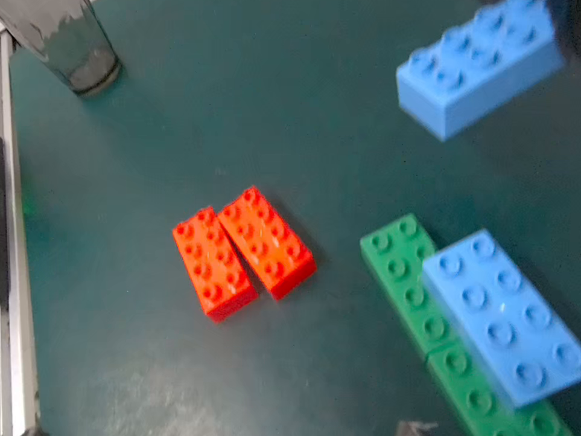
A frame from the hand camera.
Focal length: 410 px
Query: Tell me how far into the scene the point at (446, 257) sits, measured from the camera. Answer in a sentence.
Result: Its depth is about 0.211 metres.
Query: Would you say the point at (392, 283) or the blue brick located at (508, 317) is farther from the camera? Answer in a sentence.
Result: That would be the point at (392, 283).
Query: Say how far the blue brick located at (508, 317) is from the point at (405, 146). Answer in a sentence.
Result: I get 0.133 metres.
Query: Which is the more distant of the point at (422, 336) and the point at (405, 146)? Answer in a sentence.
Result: The point at (405, 146) sits farther back.
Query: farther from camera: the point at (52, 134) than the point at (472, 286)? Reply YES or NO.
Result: YES
